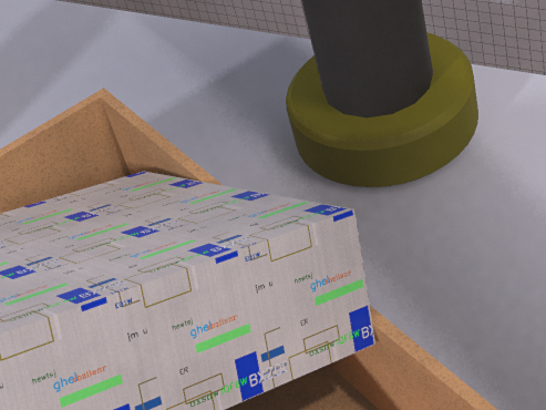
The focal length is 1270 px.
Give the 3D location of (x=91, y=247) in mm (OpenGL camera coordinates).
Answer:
(-75, -18, -528)

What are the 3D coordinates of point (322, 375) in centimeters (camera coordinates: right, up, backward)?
(2.4, -8.2, -60.6)

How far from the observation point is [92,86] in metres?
0.824

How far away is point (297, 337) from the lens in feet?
1.663

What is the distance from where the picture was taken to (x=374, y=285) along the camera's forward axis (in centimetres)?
64.5

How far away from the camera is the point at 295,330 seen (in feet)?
1.660

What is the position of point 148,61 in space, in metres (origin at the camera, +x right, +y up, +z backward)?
(-0.081, 0.093, -0.831)

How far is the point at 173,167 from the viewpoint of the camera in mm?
644

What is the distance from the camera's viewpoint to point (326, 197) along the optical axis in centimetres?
70.1

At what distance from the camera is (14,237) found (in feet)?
1.865

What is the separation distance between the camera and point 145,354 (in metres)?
0.469

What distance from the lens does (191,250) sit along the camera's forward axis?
0.497m
